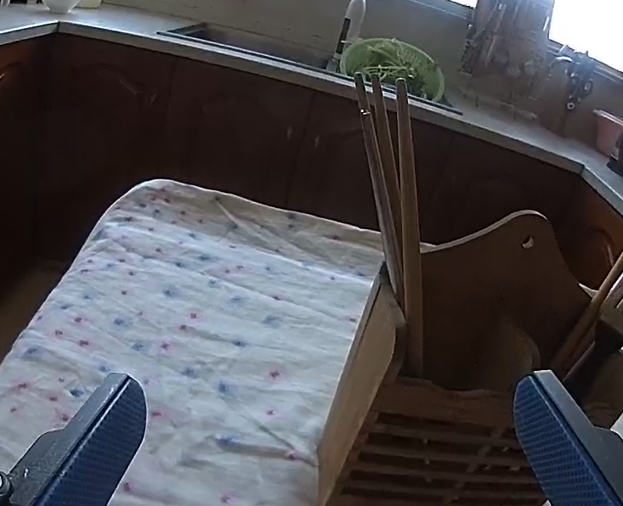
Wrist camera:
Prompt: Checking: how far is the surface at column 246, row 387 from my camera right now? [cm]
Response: 35.4 centimetres

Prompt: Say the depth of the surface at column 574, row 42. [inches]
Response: 67.6 inches

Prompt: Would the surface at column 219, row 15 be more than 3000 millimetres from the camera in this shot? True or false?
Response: false

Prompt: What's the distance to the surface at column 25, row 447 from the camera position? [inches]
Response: 10.0 inches

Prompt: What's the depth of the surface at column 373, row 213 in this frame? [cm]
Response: 133.6 centimetres

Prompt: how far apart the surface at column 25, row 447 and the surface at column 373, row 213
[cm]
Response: 114.9 centimetres

